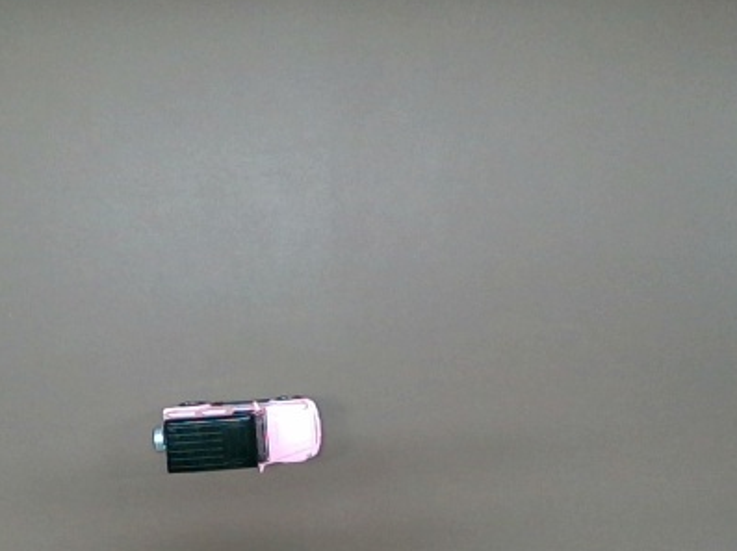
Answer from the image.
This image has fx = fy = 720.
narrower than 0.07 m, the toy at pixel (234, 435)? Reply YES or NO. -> YES
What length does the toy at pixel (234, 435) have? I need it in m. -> 0.130 m or so.
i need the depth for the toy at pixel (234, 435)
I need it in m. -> 0.562 m from the camera.
